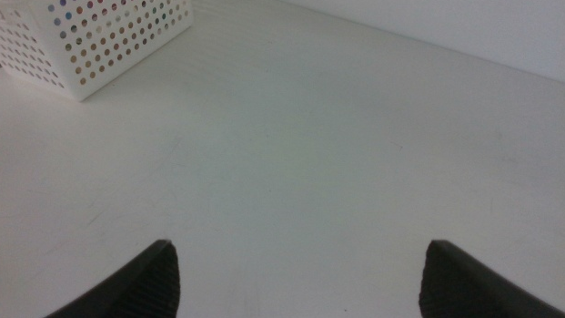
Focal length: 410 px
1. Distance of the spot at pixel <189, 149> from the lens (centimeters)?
46.7
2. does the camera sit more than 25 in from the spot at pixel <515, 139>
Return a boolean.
False
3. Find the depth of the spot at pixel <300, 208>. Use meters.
0.397
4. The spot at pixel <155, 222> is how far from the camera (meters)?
0.397
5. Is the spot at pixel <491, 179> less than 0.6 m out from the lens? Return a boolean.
True
